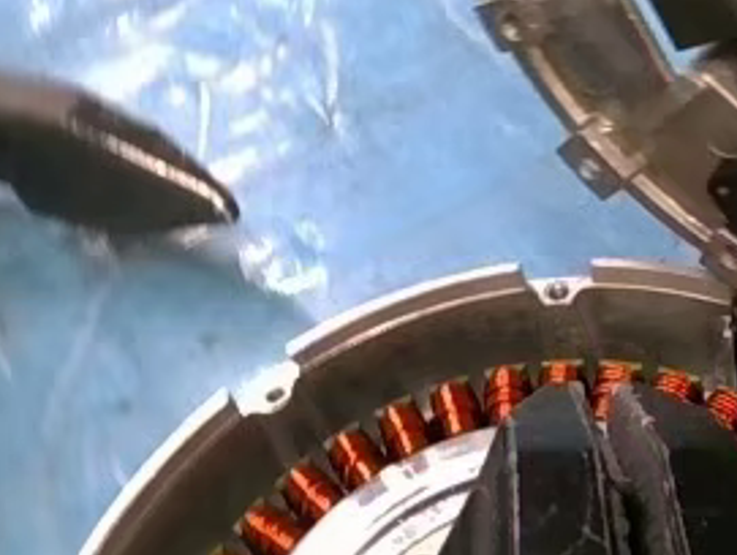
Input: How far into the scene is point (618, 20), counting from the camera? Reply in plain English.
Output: The z-distance from the camera to point (618, 20) is 97 mm.
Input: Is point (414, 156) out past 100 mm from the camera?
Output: yes
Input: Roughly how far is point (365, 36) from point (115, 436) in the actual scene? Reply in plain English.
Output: The 3D distance between point (365, 36) and point (115, 436) comes to 109 mm.
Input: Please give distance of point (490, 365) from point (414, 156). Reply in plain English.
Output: The actual distance between point (490, 365) and point (414, 156) is close to 86 mm.
